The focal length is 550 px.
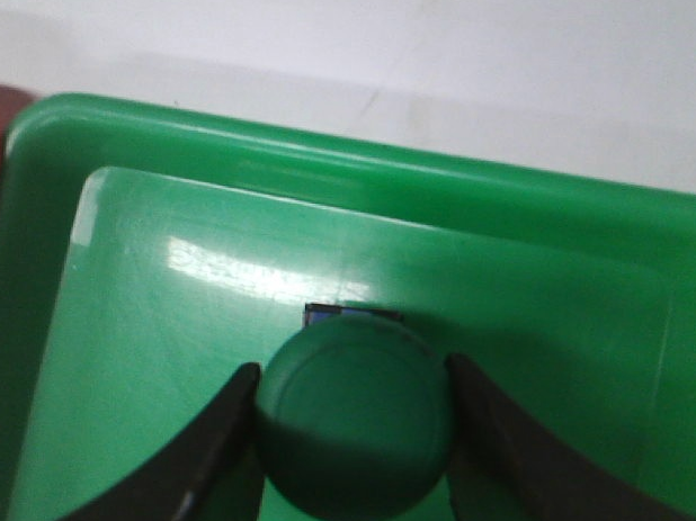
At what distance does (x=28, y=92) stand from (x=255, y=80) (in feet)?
0.296

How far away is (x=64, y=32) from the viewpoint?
216 mm

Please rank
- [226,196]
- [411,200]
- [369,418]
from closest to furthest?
[369,418] → [411,200] → [226,196]

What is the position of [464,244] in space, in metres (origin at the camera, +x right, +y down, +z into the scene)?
(0.040, -0.005, 0.193)

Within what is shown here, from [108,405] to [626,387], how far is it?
0.590ft

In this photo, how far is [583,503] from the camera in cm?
6.5

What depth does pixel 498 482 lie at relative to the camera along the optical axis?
0.262 feet

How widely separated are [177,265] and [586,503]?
0.555 ft

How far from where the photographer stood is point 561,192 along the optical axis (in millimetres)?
163

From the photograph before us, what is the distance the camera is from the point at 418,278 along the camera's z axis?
0.637 feet

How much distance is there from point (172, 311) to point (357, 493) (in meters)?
0.127

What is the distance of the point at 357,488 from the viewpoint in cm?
9.9

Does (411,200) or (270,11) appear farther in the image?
(270,11)

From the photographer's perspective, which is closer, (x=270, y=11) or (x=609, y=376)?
(x=609, y=376)

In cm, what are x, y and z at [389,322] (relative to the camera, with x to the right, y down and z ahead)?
(0.8, 1.2, 11.2)

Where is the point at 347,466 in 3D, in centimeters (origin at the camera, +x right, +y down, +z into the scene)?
(0.0, 3.6, 9.9)

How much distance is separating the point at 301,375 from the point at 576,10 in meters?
0.165

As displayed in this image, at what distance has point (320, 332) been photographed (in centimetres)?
10.8

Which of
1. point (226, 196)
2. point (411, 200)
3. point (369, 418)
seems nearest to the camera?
point (369, 418)

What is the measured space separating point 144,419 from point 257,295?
0.060m

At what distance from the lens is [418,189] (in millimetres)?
174

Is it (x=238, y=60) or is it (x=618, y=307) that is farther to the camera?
(x=238, y=60)

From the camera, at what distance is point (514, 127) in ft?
0.629
